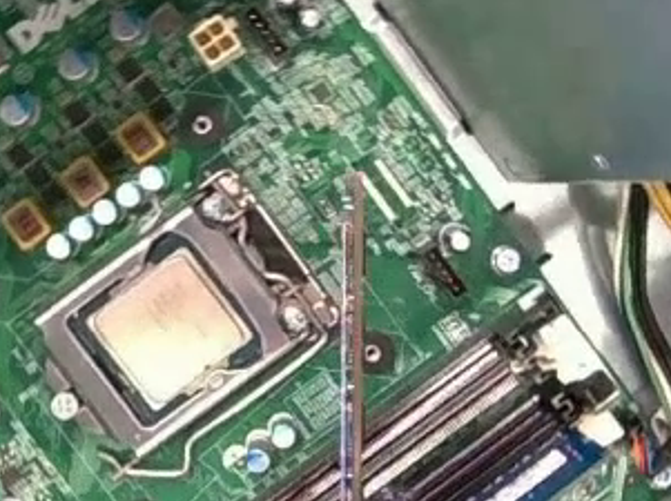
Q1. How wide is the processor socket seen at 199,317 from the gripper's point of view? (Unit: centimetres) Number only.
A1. 4.7

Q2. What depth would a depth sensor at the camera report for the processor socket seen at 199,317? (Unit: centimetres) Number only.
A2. 22.6

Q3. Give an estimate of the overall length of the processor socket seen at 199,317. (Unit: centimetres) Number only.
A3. 6.7

